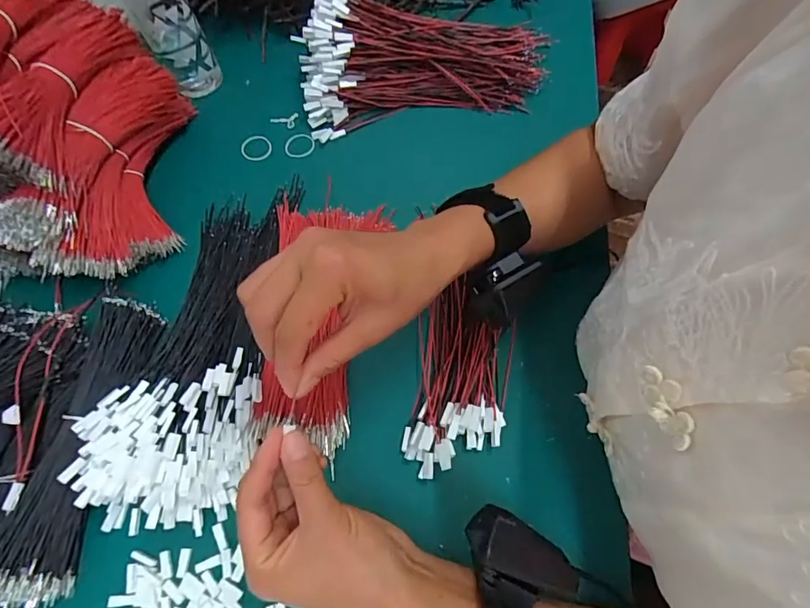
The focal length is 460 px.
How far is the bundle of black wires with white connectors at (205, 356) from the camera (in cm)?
40.9
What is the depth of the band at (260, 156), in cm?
52.2
